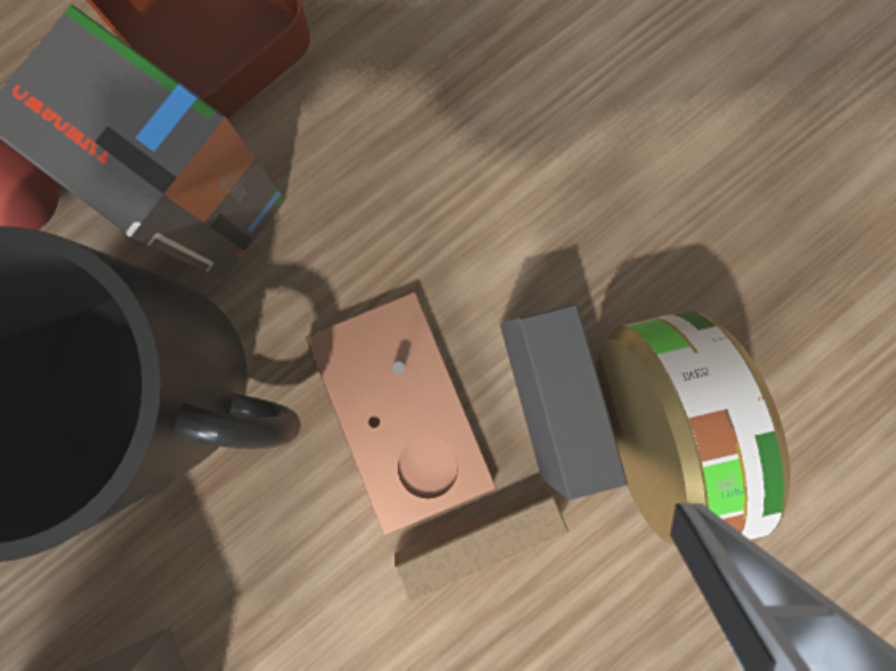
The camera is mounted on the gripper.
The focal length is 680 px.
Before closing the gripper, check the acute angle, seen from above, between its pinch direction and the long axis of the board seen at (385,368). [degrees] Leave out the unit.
67

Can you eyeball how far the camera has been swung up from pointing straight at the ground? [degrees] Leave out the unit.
5

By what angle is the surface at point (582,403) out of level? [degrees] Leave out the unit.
0

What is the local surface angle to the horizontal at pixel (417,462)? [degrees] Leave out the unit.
0

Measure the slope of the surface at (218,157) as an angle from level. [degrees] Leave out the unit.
90

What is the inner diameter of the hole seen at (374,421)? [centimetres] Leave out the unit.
0.5

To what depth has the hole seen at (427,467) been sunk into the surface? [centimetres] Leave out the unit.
0.5

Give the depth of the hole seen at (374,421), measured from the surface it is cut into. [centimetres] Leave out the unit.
0.7

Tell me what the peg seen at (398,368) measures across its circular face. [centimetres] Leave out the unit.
0.5

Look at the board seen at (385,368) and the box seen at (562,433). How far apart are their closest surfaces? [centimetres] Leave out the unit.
2.1

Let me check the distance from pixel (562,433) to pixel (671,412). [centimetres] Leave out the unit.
4.2

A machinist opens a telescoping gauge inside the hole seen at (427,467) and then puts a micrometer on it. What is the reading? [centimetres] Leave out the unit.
2.6

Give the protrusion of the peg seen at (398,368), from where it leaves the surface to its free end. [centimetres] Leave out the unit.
1.7

